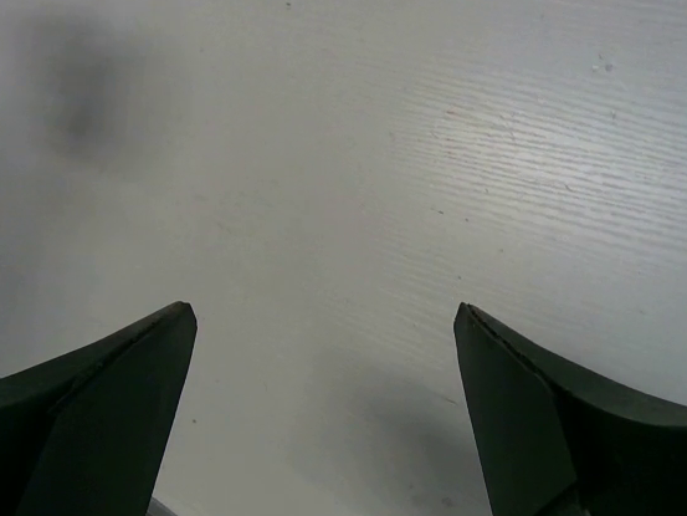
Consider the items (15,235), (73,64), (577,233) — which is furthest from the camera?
(15,235)

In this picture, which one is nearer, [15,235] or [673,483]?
[673,483]

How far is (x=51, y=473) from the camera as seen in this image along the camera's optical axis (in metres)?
0.078

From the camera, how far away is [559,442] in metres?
0.080

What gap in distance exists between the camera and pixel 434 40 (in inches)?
10.14

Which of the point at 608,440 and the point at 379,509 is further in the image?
the point at 379,509

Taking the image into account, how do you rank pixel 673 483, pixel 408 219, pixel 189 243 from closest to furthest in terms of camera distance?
pixel 673 483
pixel 408 219
pixel 189 243

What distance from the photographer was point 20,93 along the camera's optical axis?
417 millimetres

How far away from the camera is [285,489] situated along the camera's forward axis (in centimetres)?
28.7

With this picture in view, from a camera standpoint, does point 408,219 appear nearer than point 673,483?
No

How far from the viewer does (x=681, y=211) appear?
0.677 feet

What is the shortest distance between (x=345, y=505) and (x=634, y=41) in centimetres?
27.4

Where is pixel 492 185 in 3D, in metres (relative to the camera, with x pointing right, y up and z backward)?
(0.074, 0.036, -0.241)

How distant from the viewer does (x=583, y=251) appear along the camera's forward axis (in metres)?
0.222

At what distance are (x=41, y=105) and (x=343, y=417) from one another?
1.173 ft

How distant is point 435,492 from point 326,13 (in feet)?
0.900

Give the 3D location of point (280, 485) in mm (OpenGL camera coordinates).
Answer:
(-38, -136, -289)

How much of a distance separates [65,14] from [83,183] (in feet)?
0.471

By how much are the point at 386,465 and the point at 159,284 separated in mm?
194

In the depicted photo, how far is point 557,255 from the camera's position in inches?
8.94

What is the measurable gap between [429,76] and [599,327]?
0.151 m

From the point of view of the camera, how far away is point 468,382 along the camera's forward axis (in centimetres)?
13.7

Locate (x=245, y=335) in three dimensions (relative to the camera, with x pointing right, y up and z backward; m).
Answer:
(-0.061, -0.048, -0.304)
